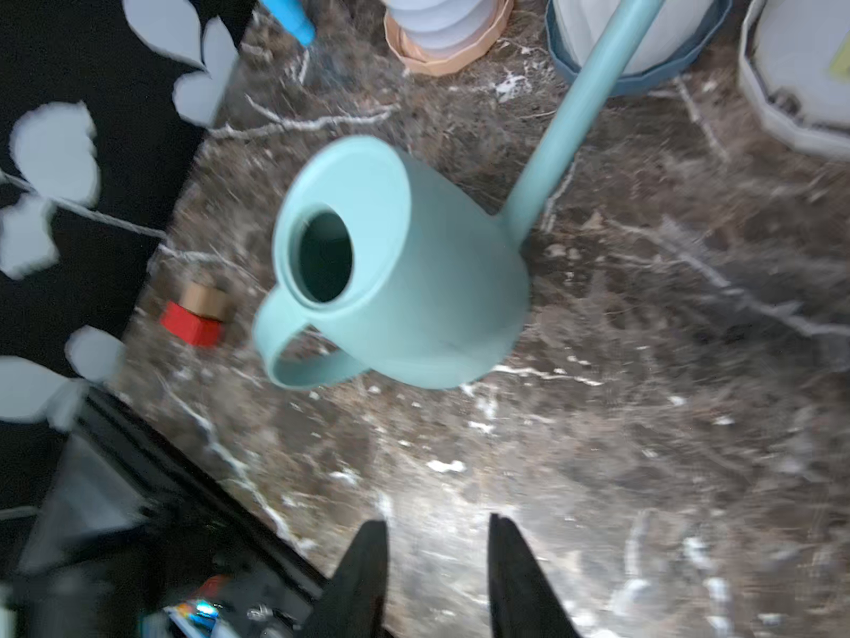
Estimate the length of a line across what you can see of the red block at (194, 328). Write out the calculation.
Actual size ≈ 6.9 cm
Edges: (162, 315), (218, 338)
Size in pixels = √((218 - 162)² + (338 - 315)²) = 61 px
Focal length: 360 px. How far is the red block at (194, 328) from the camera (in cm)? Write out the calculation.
Distance = focal length · actual size / size in pixels = 360 · 6.9 / 61 = 40.7 cm
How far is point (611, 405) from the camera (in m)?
0.269
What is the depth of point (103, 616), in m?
0.256
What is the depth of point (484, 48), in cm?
34.6
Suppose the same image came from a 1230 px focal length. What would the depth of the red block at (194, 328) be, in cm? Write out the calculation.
Distance = focal length · actual size / size in pixels = 1230 · 6.9 / 61 = 139.1 cm
